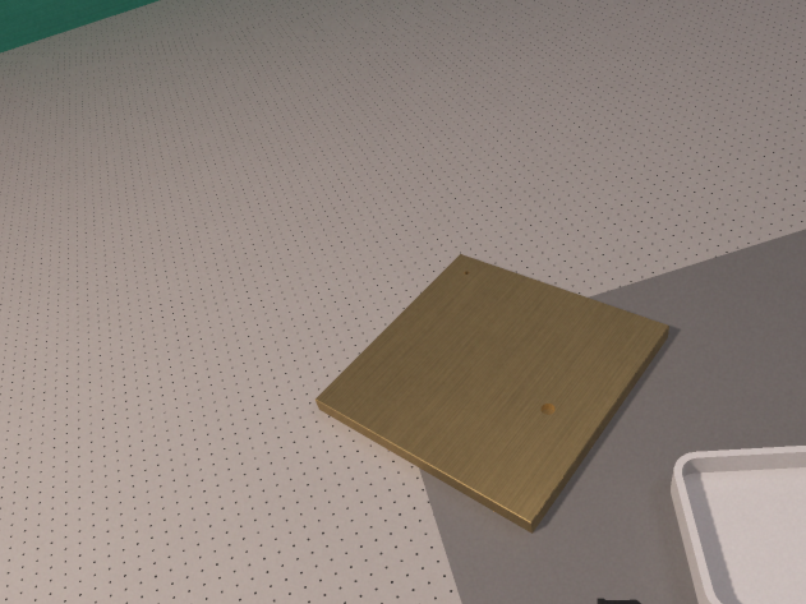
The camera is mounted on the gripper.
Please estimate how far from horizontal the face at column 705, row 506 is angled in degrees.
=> 0 deg
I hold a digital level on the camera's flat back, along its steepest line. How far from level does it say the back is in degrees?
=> 48 deg
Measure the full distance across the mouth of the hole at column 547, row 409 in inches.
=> 0.3 inches
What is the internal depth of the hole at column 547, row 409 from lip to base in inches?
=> 0.2 inches
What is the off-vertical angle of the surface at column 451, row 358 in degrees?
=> 90 deg
